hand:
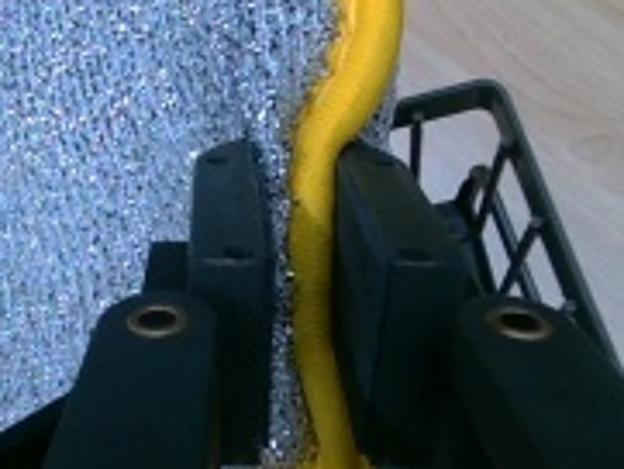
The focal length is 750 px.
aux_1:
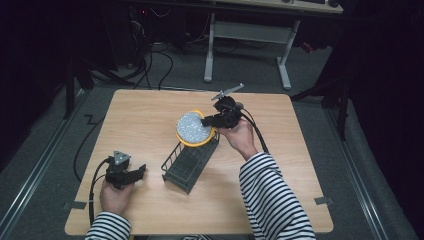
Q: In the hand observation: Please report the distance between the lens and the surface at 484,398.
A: 6.7 cm.
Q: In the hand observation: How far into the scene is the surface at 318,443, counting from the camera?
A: 9.8 cm.
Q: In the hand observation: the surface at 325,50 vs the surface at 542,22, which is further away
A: The surface at 542,22.
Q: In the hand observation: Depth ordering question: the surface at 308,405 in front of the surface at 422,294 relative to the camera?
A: Nope.
